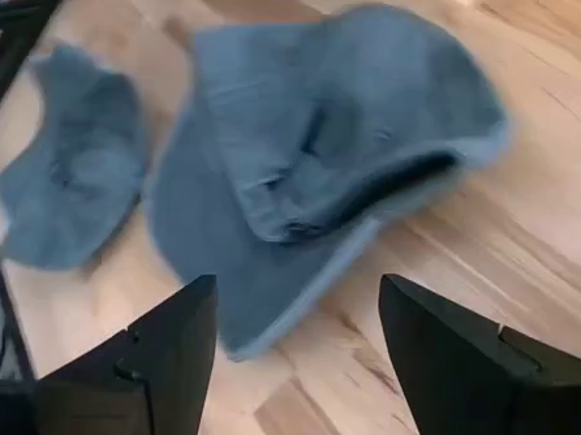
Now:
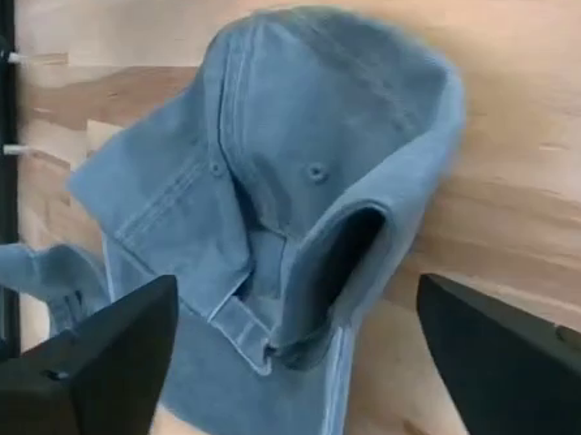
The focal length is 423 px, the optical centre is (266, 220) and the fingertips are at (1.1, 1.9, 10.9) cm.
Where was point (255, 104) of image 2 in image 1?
[372, 68]
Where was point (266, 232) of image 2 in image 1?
[312, 156]
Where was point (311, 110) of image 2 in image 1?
[405, 94]
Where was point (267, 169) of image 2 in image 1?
[349, 114]
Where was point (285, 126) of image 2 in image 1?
[383, 94]
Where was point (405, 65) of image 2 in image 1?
[481, 99]
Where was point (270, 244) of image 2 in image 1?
[310, 165]
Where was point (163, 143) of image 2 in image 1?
[272, 52]
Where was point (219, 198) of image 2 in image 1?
[296, 112]
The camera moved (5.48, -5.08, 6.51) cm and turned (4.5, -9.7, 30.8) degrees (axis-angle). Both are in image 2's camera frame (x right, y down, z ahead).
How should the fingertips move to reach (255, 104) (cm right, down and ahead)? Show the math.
Match in image 1: (372, 68)
Lens distortion: small
With the camera's turn undone = (372, 68) rotated by (-4.5, 9.7, -30.8) degrees = (357, 46)
Shift in x = 357 - 255 = 102 px
Pixels from centre = 357 - 266 = 91 px
Depth = (focal length * move right - pixels from centre * move ahead) / shift = (423 * 5.48 - 91 * 6.51) / 102 = (2318.04 - 592.41) / 102 = 1725.63 / 102 = 16.9 cm
Right of the camera = (x - centre x) * depth / focal length = (255 - 266) * 16.9 / 423 = -0.4 cm
Down from the camera = (y - centre y) * depth / focal length = (104 - 220) * 16.9 / 423 = -4.6 cm
Offset = (right, down, depth) - fingertips = (-0.4, -4.6, 16.9) - (1.1, 1.9, 10.9) = (-1.5, -6.5, 6.0) cm
Would closing now pinch that exact spot? no
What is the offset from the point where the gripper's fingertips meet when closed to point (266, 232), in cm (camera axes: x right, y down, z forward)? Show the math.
Match in image 1: (312, 156)
Lens distortion: small
With the camera's turn undone = (312, 156) rotated by (-4.5, 9.7, -30.8) degrees = (350, 153)
Shift in x = 350 - 266 = 84 px
Pixels from centre = 350 - 266 = 84 px
Depth = (focal length * move right - pixels from centre * move ahead) / shift = (423 * 5.48 - 84 * 6.51) / 84 = (2318.04 - 546.84) / 84 = 1771.2 / 84 = 21.1 cm
Right of the camera = (x - centre x) * depth / focal length = (266 - 266) * 21.1 / 423 = 0.0 cm
Down from the camera = (y - centre y) * depth / focal length = (232 - 220) * 21.1 / 423 = 0.6 cm
Offset = (right, down, depth) - fingertips = (0.0, 0.6, 21.1) - (1.1, 1.9, 10.9) = (-1.1, -1.3, 10.2) cm
Would closing now pinch that exact spot? no
